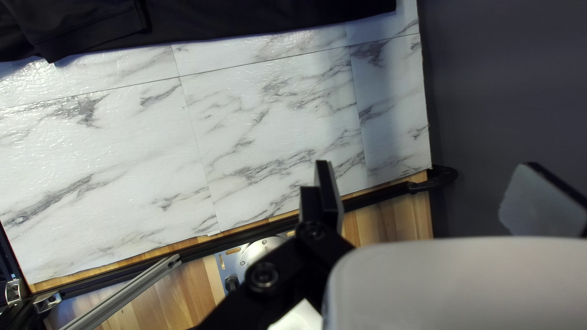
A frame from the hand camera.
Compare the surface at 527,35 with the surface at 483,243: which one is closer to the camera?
surface at 483,243
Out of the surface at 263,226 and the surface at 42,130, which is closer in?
surface at 42,130
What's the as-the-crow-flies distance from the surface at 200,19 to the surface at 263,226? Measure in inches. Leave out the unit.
14.4
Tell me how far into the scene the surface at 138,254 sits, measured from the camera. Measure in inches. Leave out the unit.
21.5
